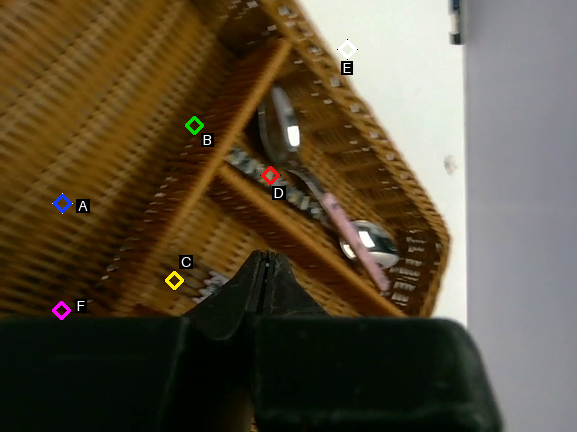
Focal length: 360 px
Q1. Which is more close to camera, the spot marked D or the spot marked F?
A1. Should be the spot marked F.

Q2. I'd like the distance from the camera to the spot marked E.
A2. That's 32.2 cm.

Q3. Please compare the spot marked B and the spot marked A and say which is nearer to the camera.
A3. Closer: the spot marked A

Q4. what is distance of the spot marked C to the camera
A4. Roughly 22.5 cm.

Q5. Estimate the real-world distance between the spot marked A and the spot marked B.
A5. Roughly 8.7 cm in a straight line.

